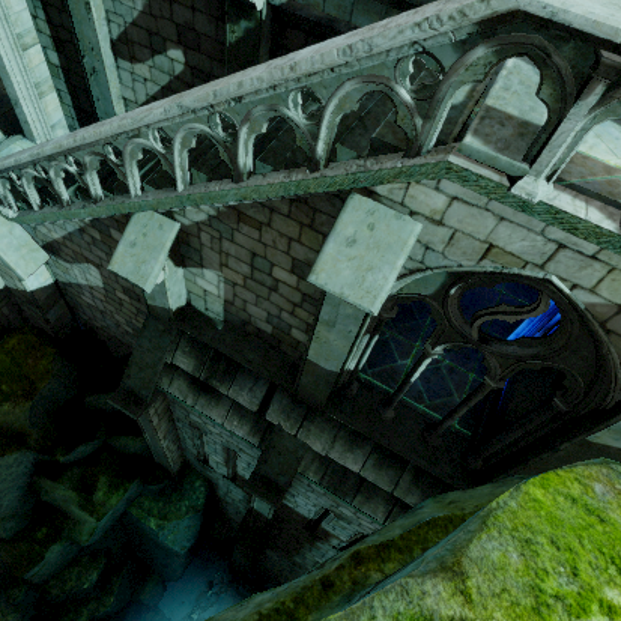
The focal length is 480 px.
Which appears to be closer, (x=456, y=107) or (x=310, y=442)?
(x=456, y=107)

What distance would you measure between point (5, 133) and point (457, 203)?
1239 cm

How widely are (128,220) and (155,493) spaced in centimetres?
1000

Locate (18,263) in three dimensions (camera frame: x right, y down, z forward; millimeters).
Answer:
(-6301, -1030, 10078)

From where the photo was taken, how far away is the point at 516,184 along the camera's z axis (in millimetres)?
3753

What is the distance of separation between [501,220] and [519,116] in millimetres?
896

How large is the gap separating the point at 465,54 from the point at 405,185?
123cm

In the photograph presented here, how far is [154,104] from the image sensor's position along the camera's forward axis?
533 cm

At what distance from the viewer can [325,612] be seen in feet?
12.1

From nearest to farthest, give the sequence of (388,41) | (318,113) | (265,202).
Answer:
1. (388,41)
2. (318,113)
3. (265,202)

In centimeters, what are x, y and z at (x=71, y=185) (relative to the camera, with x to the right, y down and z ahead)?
(-438, -230, 848)

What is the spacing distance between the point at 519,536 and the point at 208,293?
618 cm

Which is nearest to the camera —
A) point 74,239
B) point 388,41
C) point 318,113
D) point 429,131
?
point 388,41

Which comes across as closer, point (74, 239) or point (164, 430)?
point (74, 239)

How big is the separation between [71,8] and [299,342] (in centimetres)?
696

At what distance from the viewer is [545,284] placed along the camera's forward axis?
4.64 meters

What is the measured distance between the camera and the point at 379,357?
9961 mm

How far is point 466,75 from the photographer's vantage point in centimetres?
342

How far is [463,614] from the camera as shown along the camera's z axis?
2604 mm

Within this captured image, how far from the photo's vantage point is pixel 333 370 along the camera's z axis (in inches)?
280

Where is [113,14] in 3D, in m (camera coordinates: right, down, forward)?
(-3.39, -5.10, 7.77)

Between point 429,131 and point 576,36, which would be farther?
point 429,131

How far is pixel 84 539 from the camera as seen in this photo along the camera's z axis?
1313cm
